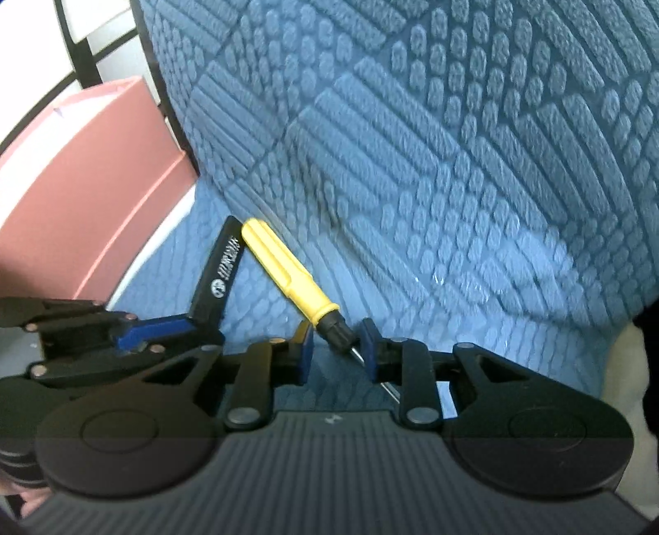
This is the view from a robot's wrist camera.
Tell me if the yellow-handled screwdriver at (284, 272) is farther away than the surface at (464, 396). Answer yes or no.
Yes
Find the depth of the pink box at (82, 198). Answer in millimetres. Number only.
159
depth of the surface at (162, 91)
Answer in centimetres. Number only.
18.3
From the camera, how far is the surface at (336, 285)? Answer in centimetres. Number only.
21.3
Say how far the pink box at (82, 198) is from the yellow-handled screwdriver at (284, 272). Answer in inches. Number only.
6.2
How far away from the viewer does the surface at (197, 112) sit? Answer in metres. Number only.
0.180
